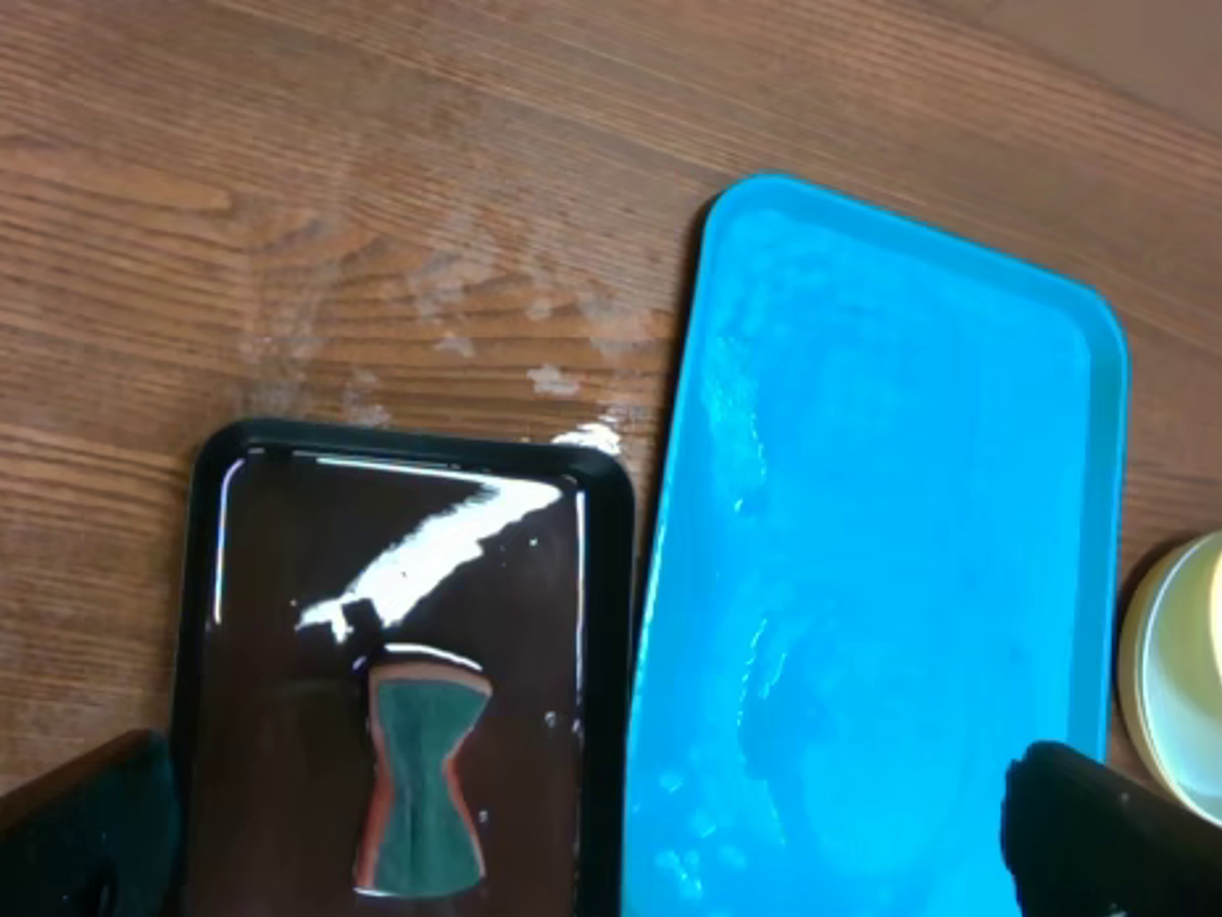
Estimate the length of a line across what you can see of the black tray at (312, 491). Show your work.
Physical size: about 19.9 cm
Edge pixels: (178, 681), (625, 701)
Size in the image = sqrt((625 - 178)^2 + (701 - 681)^2) = 447 px
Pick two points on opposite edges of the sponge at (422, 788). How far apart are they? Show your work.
Physical size: about 9.6 cm
Edge pixels: (419, 897), (426, 660)
Size in the image = sqrt((426 - 419)^2 + (897 - 660)^2) = 237 px
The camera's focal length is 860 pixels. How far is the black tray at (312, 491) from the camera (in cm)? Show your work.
Distance = focal length * physical size / size in the image = 860 * 19.9 / 447 = 38.3 cm
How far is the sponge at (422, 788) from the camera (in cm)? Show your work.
Distance = focal length * physical size / size in the image = 860 * 9.6 / 237 = 34.8 cm
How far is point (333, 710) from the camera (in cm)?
37.2
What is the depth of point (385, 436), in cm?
39.1
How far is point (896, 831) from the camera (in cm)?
46.3
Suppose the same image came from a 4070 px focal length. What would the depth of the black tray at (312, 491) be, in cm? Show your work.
Distance = focal length * physical size / size in the image = 4070 * 19.9 / 447 = 181.2 cm
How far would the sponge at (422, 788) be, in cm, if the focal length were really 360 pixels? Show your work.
Distance = focal length * physical size / size in the image = 360 * 9.6 / 237 = 14.6 cm
